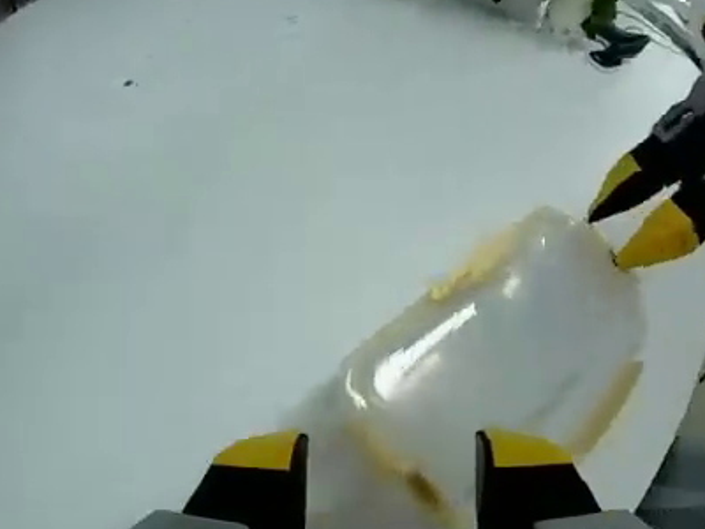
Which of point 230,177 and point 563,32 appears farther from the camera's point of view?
point 563,32

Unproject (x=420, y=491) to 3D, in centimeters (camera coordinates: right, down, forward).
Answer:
(3.5, 13.2, 18.6)

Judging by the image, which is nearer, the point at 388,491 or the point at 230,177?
the point at 388,491

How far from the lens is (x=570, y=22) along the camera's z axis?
17.54 inches

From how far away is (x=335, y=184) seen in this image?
279 mm

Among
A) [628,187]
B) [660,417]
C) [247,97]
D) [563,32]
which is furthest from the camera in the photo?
[563,32]

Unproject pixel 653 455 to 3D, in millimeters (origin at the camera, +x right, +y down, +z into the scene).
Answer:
(236, 161, 199)

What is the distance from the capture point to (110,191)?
0.254 meters

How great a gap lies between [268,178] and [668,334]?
383 mm

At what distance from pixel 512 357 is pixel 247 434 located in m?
0.172

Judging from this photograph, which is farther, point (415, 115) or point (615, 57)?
point (615, 57)

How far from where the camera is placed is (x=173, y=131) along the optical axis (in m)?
0.287

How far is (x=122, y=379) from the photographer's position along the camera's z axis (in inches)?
7.71

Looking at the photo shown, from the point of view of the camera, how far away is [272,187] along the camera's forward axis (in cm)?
27.1

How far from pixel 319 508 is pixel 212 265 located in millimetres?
165

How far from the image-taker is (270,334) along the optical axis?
0.730ft

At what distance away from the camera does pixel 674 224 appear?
5.34 inches

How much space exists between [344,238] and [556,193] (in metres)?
0.207

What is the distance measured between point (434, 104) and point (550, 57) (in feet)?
0.964

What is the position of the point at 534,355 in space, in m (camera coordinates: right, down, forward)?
(0.122, 0.063, 0.226)

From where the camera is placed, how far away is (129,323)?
0.696 ft

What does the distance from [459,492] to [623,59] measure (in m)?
0.796

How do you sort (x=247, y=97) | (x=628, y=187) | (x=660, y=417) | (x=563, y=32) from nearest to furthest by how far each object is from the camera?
(x=628, y=187)
(x=660, y=417)
(x=247, y=97)
(x=563, y=32)
